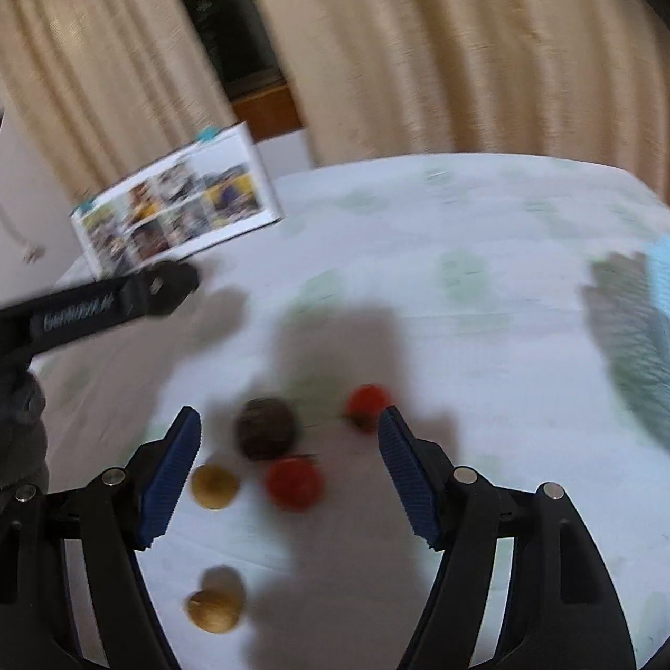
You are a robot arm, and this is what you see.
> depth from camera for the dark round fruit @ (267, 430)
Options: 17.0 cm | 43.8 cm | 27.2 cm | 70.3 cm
17.0 cm
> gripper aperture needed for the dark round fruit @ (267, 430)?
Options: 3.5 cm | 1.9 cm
3.5 cm
